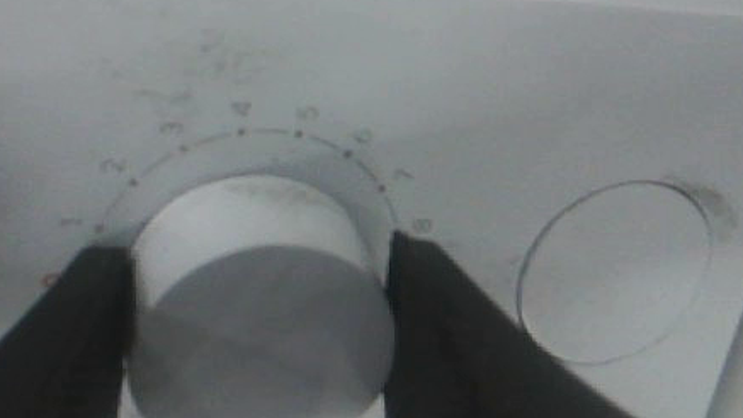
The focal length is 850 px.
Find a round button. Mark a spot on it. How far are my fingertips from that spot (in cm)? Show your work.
Where the fingertips would meet: at (253, 312), depth ≈ 12.0 cm
Round button: at (264, 335), depth ≈ 10.8 cm
Forward = object depth − fingertip depth = 10.8 − 12.0 = -1.2 cm
Right of the fingertips ≈ 0.1 cm
Down from the fingertips ≈ 0.0 cm
Total distance = √(forward² + right² + down²) = √((-1.2)² + 0.1² + 0.0²) = 1.2 cm
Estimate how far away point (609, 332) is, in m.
0.145
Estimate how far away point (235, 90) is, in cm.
11.6
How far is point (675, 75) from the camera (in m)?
0.130
